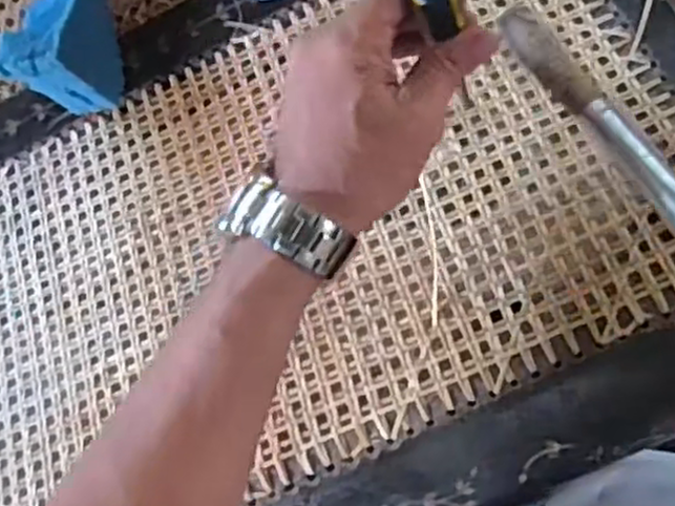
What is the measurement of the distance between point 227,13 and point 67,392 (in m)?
0.281

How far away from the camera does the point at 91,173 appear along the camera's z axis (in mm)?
574

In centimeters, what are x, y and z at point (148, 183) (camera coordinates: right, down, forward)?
(-13.1, -5.0, 55.3)

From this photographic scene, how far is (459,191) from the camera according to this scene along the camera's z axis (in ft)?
1.515

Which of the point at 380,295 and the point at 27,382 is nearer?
the point at 380,295

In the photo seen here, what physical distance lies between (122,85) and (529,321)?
0.345 metres

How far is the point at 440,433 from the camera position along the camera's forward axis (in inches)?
16.87

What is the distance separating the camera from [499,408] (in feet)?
1.383

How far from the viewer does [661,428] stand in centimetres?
42.0

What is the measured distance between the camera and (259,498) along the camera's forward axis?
458mm

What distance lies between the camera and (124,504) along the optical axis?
0.329m

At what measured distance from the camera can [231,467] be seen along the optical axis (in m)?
0.351

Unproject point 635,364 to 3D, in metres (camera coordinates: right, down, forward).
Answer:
(0.160, 0.060, 0.407)

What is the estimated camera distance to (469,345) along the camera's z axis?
42.8 cm

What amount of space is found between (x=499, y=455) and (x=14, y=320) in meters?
0.348

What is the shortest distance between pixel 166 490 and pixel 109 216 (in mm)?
272

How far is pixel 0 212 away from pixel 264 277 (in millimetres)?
346

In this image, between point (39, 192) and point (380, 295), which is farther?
point (39, 192)

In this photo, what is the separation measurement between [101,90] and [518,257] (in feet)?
1.063

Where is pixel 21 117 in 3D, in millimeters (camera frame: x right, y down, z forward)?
(-237, -105, 601)

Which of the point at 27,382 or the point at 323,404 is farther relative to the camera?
the point at 27,382
